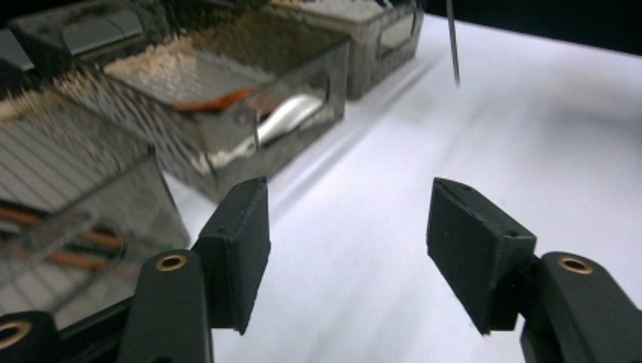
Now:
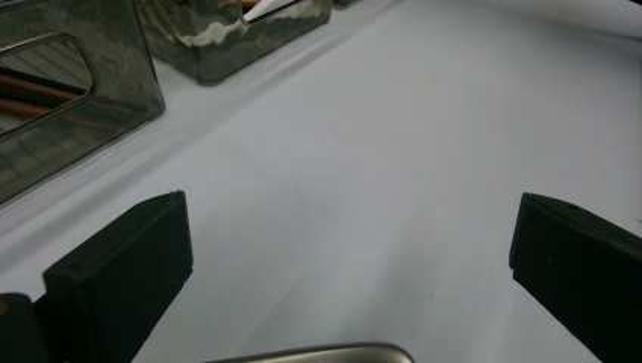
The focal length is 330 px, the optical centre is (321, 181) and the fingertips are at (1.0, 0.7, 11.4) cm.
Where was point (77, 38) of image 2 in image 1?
[110, 219]
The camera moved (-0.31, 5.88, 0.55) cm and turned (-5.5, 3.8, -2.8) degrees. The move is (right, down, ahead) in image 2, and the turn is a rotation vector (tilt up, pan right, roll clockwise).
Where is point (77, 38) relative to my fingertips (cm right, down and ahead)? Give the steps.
In image 1: (110, 219)
Lens distortion: small
Without the rotation = (110, 219) rotated by (5.5, -3.8, 2.8) degrees = (78, 177)
Disparity in y = 177 - 38 = 139 px
Pixels from centre = 177 - 181 = -4 px
Depth = (focal length * move down - pixels from centre * move ahead) / disparity = (330 * 5.88 - (-4) * 0.55) / 139 = (1940.4 - (-2.2)) / 139 = 1942.6 / 139 = 14.0 cm
Right of the camera = (x - centre x) * depth / focal length = (77 - 321) * 14.0 / 330 = -10.4 cm
Down from the camera = (y - centre y) * depth / focal length = (38 - 181) * 14.0 / 330 = -6.1 cm
Offset = (right, down, depth) - fingertips = (-10.4, -6.1, 14.0) - (1.0, 0.7, 11.4) = (-11.4, -6.8, 2.6) cm
If I closed now, would that point be between the fingertips? no
